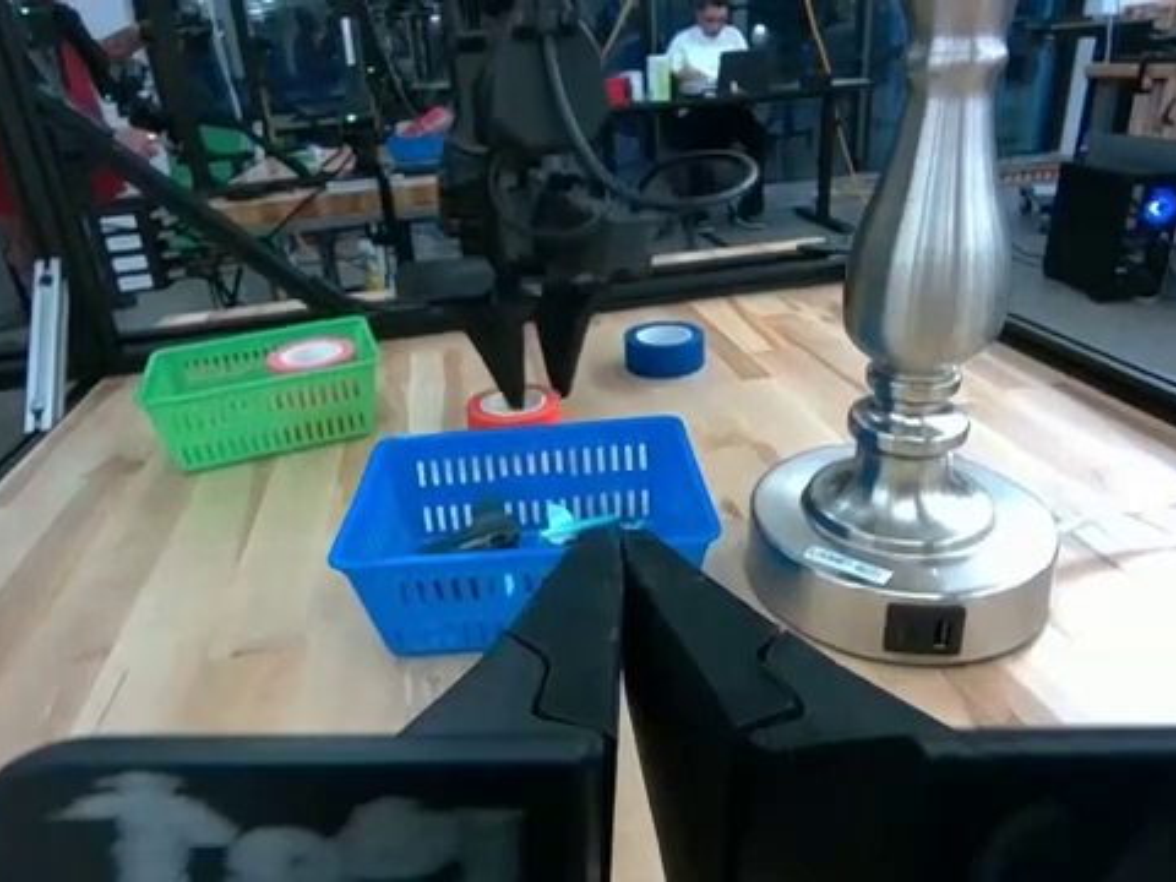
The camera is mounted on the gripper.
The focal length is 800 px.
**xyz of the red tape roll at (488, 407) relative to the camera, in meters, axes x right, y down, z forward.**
[-0.046, -0.022, 0.524]

